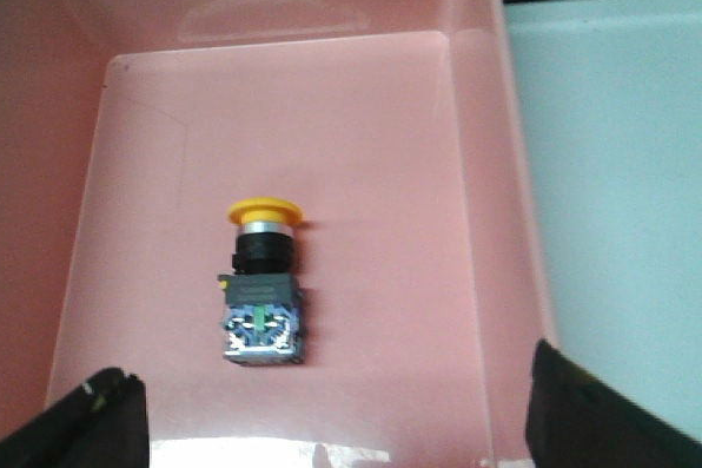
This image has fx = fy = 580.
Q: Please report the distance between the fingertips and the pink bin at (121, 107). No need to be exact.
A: 30 cm
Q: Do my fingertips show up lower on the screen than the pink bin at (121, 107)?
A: yes
